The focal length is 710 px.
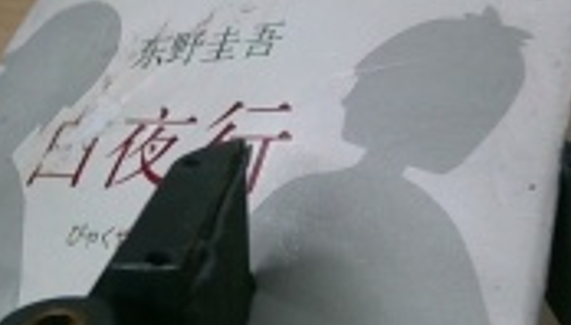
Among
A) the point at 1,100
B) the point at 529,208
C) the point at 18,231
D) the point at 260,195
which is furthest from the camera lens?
the point at 1,100

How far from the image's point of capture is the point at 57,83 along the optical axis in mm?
173

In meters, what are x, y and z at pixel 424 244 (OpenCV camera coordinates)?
(0.018, 0.010, 0.089)

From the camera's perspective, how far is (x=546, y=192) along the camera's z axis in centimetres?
8.7

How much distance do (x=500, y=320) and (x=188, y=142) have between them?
0.220 feet

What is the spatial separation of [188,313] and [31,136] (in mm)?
108

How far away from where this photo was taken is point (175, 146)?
13.0 cm

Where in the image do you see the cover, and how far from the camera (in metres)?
(356,169), 0.101 metres

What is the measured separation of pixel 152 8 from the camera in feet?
0.56

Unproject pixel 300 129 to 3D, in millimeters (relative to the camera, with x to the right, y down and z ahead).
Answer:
(3, -5, 113)

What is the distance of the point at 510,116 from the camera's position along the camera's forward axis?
0.310ft

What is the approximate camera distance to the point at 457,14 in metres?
0.11

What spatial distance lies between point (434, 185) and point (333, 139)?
0.064 ft

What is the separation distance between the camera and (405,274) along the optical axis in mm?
89

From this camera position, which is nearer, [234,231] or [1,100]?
[234,231]

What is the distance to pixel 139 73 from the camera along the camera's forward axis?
0.515 ft

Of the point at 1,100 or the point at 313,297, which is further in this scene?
the point at 1,100

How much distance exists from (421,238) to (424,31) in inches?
1.51
